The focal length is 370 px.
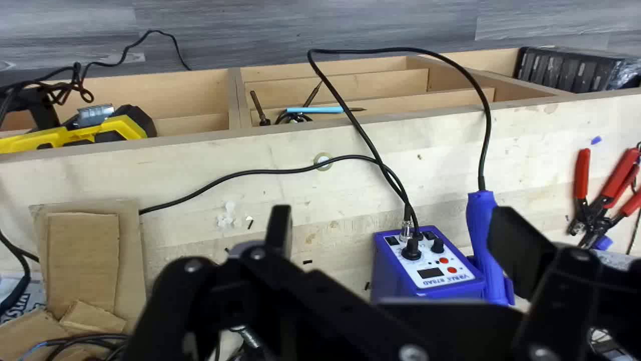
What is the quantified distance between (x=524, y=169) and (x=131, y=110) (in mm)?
675

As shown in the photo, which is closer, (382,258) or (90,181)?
(90,181)

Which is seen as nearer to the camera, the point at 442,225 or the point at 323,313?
the point at 323,313

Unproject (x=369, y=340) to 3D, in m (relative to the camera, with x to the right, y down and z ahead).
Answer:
(0.009, 0.032, 0.073)

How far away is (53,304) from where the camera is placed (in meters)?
0.44

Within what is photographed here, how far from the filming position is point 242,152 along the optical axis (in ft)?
1.49

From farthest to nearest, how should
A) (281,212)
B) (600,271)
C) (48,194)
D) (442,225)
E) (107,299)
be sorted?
(442,225), (107,299), (48,194), (281,212), (600,271)

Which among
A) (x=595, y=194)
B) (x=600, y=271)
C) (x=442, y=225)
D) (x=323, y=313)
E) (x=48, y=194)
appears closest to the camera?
(x=323, y=313)

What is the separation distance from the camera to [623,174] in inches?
23.76

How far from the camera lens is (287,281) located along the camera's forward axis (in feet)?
0.31

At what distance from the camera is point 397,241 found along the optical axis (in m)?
0.53

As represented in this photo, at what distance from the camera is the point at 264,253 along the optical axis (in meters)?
0.11

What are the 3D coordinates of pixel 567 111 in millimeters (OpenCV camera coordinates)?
(363, -104, 545)

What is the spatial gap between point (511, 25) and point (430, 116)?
4.736ft

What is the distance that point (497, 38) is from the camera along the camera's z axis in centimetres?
163.3

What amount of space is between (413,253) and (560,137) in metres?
0.30

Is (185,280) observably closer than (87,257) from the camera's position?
Yes

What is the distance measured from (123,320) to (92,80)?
37.92 inches

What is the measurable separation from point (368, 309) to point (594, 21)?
218.5cm

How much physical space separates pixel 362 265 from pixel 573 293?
19.45 inches

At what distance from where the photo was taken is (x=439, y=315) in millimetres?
92

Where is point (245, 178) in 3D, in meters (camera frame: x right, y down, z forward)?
(-0.099, -0.004, 0.470)

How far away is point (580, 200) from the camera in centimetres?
61.5
